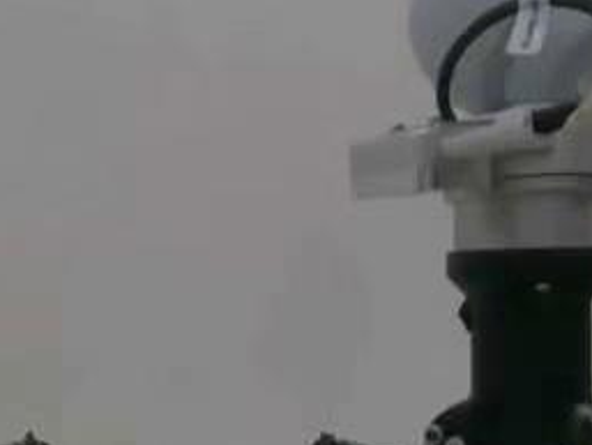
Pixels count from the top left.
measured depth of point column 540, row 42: 31.5 cm
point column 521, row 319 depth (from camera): 33.9 cm
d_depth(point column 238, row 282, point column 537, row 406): 35.0 cm
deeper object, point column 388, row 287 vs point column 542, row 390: Point column 388, row 287
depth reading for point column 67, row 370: 64.9 cm
